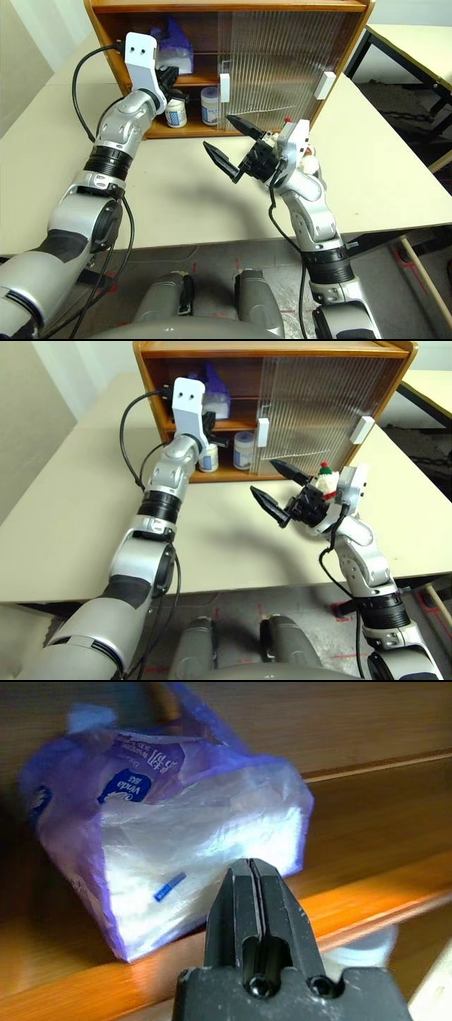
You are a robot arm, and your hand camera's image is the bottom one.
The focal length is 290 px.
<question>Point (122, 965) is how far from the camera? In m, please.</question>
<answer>about 0.102 metres</answer>
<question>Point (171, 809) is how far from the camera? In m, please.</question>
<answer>about 0.110 metres</answer>
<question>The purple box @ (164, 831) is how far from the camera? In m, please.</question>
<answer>about 0.106 metres</answer>
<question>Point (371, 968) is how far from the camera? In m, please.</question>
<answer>about 0.064 metres</answer>
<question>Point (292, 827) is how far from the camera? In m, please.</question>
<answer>about 0.129 metres</answer>
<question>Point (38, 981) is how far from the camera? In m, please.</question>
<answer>about 0.107 metres</answer>
